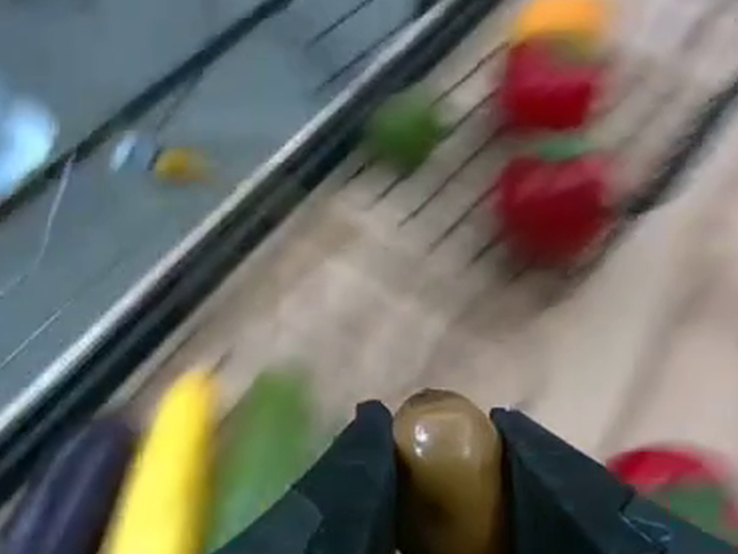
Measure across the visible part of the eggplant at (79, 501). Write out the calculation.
Physical size ≈ 3.5 cm
Edges: (32, 484), (109, 513)
Size in the image = √((109 − 32)² + (513 − 484)²) = 82 px
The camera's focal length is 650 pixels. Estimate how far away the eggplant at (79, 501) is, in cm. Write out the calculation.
Depth = focal length × physical size / size in the image = 650 × 3.5 / 82 = 27.7 cm
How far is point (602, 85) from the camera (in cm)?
40.3
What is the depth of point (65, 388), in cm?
32.7
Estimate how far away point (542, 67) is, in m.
0.391
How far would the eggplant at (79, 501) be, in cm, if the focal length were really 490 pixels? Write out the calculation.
Depth = focal length × physical size / size in the image = 490 × 3.5 / 82 = 20.9 cm
